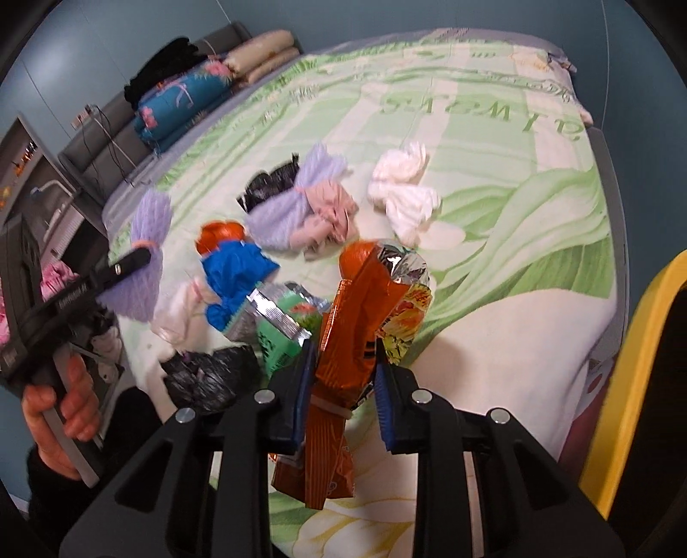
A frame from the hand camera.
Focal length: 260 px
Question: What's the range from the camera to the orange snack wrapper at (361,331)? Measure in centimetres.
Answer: I'd say 9.6 centimetres.

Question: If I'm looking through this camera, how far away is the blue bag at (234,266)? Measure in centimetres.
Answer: Roughly 23.5 centimetres from the viewpoint.

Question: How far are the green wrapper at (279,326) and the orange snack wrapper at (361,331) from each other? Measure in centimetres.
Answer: I get 9.6 centimetres.

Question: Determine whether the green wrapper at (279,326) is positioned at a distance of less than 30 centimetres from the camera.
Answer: yes

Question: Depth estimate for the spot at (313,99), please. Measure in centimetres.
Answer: 52.8 centimetres from the camera.

